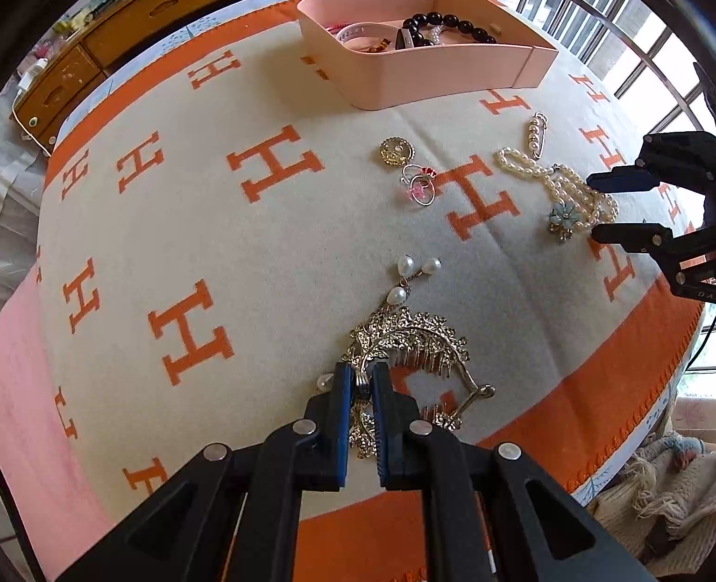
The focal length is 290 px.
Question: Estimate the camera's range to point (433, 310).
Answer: 13.5 cm.

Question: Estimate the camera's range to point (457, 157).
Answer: 15.2 cm.

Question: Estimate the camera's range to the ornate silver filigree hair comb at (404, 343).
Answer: 13.1 cm.

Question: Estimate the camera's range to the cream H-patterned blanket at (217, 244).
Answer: 14.3 cm.

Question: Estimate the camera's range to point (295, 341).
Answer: 13.3 cm.

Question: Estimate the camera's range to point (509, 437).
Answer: 12.2 cm.

